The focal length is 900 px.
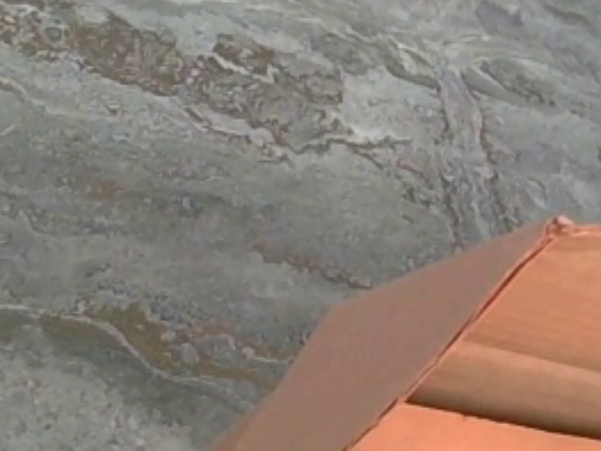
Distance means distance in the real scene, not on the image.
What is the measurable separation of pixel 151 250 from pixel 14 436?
6.4 cm

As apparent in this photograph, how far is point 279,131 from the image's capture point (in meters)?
0.29

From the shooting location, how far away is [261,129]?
11.07 inches

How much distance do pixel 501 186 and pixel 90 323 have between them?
0.18m

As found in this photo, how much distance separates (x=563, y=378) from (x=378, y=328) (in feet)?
0.12

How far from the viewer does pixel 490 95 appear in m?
0.36

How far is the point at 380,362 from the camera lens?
94mm

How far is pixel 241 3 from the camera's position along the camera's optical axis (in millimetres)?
311

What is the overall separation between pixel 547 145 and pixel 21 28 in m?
0.21

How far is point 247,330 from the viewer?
0.24 m

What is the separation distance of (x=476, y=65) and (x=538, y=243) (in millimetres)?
295

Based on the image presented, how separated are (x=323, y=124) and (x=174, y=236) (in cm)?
8.0

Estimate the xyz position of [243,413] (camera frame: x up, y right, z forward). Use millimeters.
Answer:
(-47, -14, 221)

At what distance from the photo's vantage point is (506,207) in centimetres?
32.9

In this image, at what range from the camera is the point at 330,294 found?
25.9cm

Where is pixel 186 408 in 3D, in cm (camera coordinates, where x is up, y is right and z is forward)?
(-4.4, -2.8, 21.3)

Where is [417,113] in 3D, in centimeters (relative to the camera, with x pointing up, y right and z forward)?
(4.0, 4.2, 33.1)

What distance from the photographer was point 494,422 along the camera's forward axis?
0.386 feet
